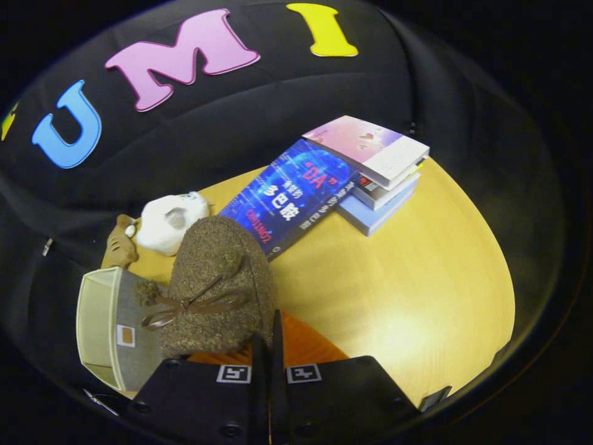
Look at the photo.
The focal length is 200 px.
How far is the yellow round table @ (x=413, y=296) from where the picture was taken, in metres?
0.267 metres
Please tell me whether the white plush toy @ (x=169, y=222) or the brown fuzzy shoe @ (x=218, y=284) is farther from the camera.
the white plush toy
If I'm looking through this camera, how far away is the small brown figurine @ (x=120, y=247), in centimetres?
43.3 centimetres
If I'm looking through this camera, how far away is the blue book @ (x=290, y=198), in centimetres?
35.9 centimetres
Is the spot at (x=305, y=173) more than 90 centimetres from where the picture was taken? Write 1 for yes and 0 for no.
0
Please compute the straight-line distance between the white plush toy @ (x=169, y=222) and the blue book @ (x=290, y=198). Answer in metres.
0.256 metres
